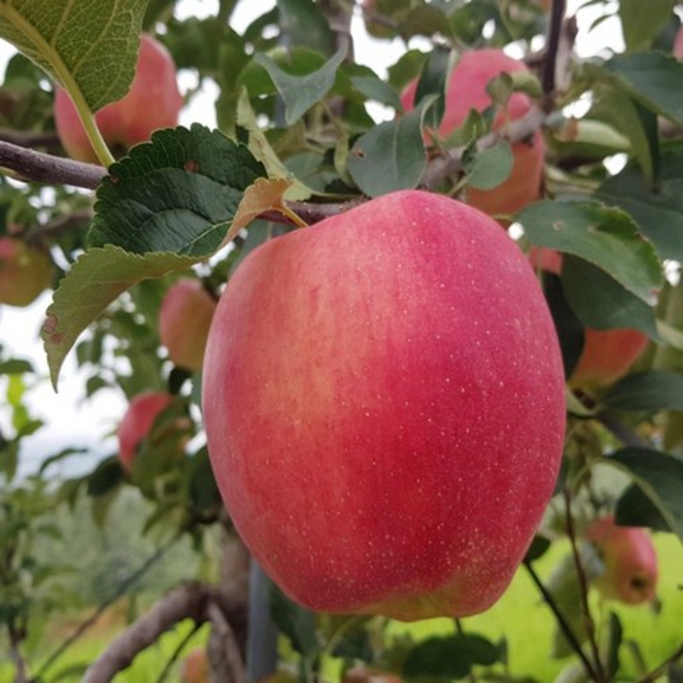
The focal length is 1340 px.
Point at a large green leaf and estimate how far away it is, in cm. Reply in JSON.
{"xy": [152, 225], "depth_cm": 26.8}
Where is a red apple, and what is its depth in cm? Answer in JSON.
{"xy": [386, 407], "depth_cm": 27.4}
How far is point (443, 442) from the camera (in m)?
0.275
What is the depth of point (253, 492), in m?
0.289
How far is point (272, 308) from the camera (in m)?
0.291
